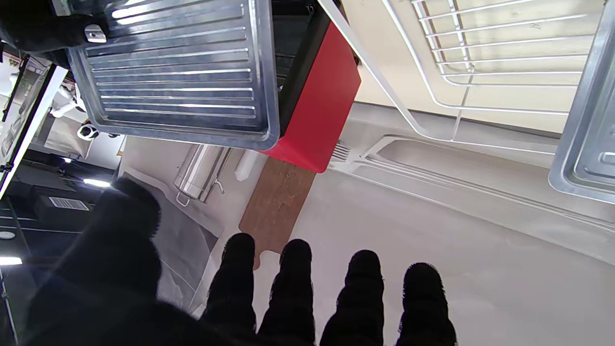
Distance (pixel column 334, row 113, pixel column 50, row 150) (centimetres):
476.4
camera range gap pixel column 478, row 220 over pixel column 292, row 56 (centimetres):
14.3
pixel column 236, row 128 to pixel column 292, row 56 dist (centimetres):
15.5
